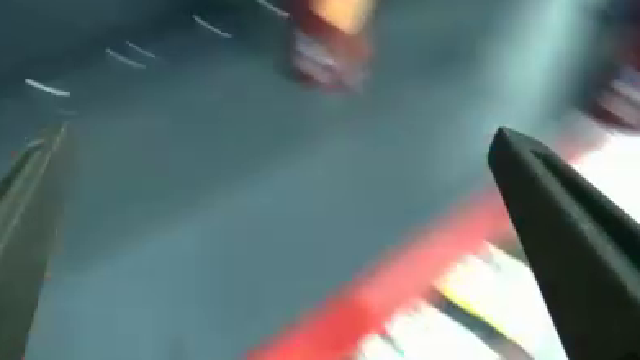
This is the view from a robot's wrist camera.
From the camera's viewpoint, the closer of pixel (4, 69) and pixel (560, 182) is pixel (560, 182).
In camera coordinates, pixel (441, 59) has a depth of 51.4 centimetres.
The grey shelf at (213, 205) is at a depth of 36.1 centimetres.
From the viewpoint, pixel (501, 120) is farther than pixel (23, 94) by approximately 7.2 centimetres.
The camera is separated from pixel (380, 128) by 43.3 centimetres.
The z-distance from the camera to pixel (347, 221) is 35.7 centimetres.
